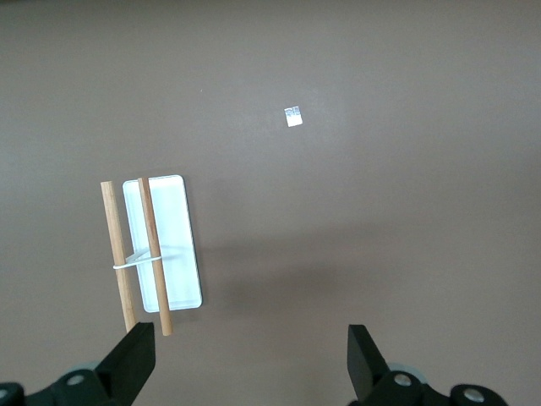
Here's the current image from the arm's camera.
Which way, and how far, should the hand shift sideways to be centered on the white rectangular plastic tray at (x=167, y=190)?
a: left 6.8 inches b: right 6.8 inches
a
how much the gripper must go left-right, up-down and front-back for touching the small white paper tag at (x=293, y=117)?
a: left 1.7 inches, then down 6.9 inches, then forward 15.8 inches b: right 1.7 inches, then down 6.9 inches, then forward 15.8 inches c: left 1.7 inches, then up 6.9 inches, then forward 15.8 inches d: right 1.7 inches, then up 6.9 inches, then forward 15.8 inches
d
tcp to the white rectangular plastic tray at (x=167, y=190) along the approach axis, how far
a: 97.7 inches b: 29.3 inches c: 16.0 inches d: 53.5 inches
c
How big a vertical shift, in the tool frame, aims the gripper at the white rectangular plastic tray at (x=167, y=190)?
a: down 2.1 inches b: up 2.1 inches
b
